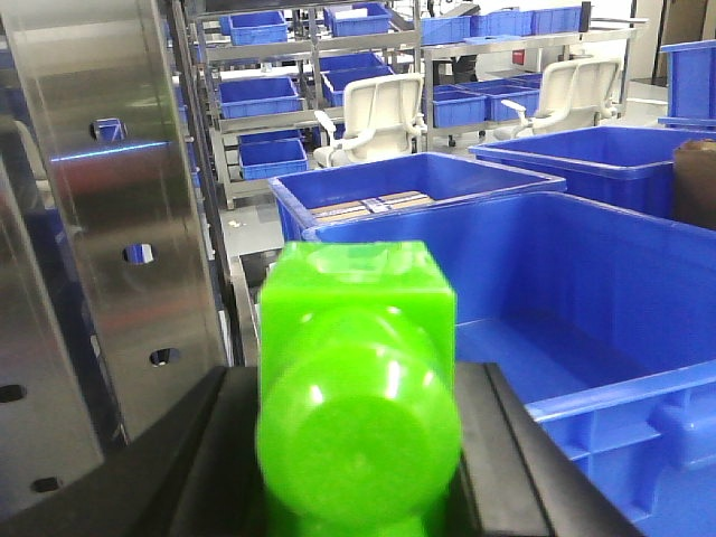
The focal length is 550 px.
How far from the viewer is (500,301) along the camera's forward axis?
71.3 cm

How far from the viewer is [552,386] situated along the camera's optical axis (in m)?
0.56

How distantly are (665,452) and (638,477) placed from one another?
0.070 feet

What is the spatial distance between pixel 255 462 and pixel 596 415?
0.864 ft

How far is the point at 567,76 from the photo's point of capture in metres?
2.63

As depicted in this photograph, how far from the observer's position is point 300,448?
0.08 meters

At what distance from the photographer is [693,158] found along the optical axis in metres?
0.69

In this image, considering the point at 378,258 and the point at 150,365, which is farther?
the point at 150,365

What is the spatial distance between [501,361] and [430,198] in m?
0.52

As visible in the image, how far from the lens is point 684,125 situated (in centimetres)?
116.5

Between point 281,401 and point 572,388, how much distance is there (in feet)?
1.79

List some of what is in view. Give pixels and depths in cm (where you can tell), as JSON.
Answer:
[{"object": "open blue bin", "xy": [627, 397], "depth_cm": 29.6}, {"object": "perforated steel panel", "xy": [113, 223]}, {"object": "bright green block", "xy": [356, 318], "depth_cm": 8.7}]

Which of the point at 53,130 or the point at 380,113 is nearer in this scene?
the point at 53,130

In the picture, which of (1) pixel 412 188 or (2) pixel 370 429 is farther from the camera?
(1) pixel 412 188

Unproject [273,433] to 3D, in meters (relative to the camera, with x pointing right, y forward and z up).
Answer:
(-0.010, 0.077, -0.026)

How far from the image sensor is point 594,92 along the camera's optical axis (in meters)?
2.71

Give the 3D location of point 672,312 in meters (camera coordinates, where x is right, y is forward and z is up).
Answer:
(0.310, 0.524, -0.063)

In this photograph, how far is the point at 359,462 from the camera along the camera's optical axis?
77 mm
